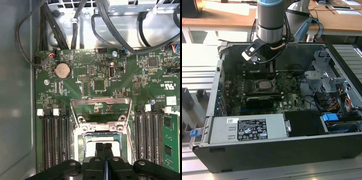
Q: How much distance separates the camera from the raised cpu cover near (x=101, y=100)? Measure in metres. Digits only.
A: 0.200
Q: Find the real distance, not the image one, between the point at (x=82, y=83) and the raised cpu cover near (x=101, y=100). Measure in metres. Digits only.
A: 0.035
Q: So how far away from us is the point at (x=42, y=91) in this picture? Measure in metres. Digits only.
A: 0.206
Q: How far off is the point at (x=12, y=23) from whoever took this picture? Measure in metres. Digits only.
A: 0.162
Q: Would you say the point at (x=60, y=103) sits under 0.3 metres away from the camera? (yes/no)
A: Yes.
